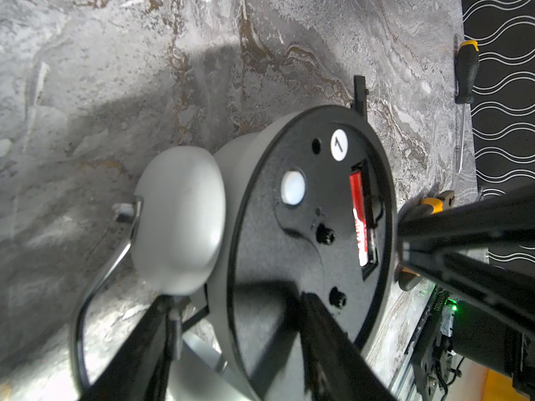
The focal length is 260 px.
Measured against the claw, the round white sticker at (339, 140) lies right.
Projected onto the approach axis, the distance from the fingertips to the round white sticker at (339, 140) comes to 4.1 cm.
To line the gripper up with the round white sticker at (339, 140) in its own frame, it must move 4.6 cm up.
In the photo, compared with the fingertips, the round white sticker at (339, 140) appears higher.
